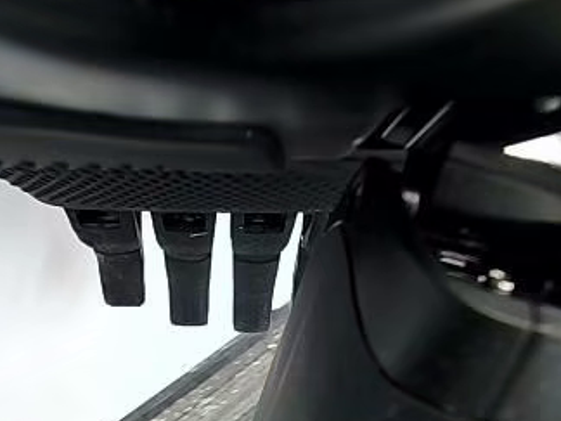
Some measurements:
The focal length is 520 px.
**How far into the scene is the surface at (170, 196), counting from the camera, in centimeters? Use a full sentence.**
Along the camera's viewing axis, the surface at (170, 196) is 7.4 cm out.

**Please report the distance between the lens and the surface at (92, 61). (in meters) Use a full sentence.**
In this image, the depth of the surface at (92, 61) is roughly 0.047 m.

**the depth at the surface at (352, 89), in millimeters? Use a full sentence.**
The surface at (352, 89) lies at roughly 50 mm from the camera.

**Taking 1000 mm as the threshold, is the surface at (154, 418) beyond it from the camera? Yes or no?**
no

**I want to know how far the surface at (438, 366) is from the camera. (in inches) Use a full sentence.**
The range from the camera to the surface at (438, 366) is 1.9 in.

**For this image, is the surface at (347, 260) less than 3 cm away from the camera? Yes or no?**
no

